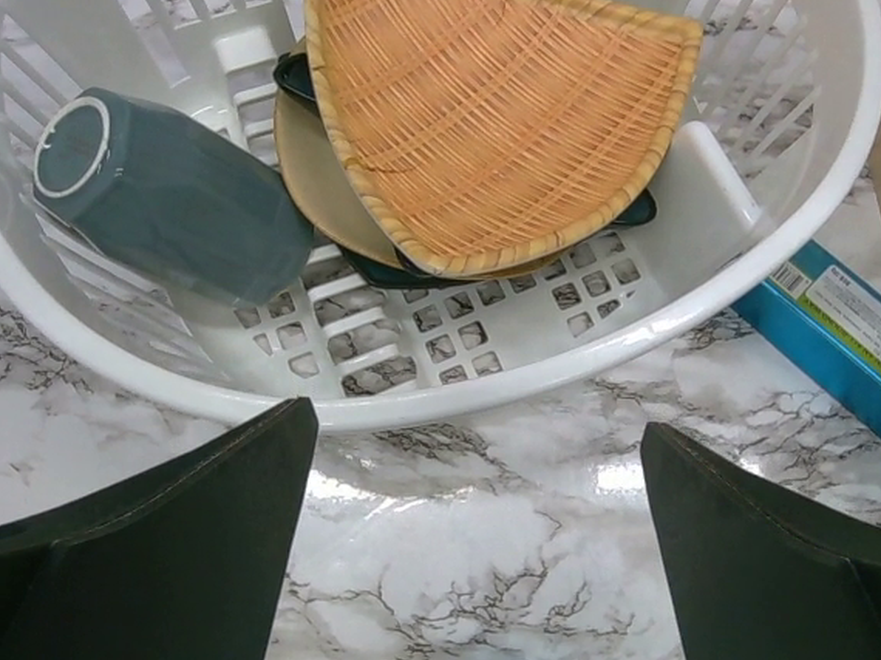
Operator: If the camera were centred on the grey-blue cup at pixel <175, 203> and should pan to centre the orange woven wedge at pixel <501, 115>, which pan direction would be an error, right or left?
Robot: left
Operator: In the camera view, does sliding the grey-blue cup at pixel <175, 203> away from the orange woven wedge at pixel <501, 115> mean moving it left or right?
Robot: left
